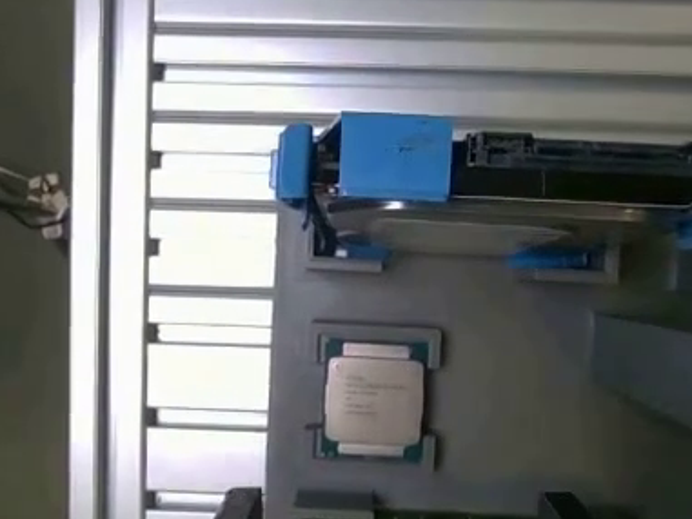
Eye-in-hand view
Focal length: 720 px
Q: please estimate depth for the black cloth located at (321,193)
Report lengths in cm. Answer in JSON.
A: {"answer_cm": null}
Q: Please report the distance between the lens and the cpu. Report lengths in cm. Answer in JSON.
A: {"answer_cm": 30.7}
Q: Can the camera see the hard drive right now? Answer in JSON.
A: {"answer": true}
